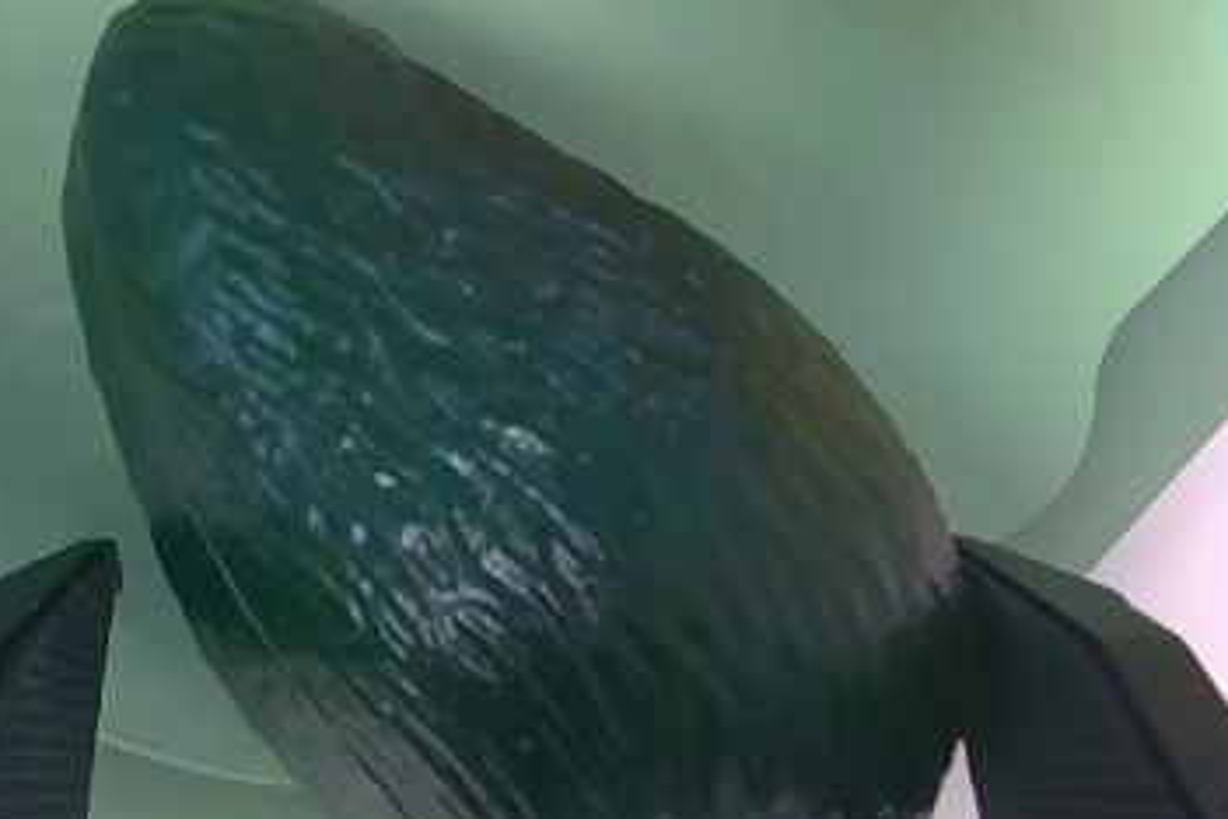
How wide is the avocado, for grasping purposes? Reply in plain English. My estimate is 5.5 centimeters.
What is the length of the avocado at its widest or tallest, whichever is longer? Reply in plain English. Around 8.3 centimeters long.
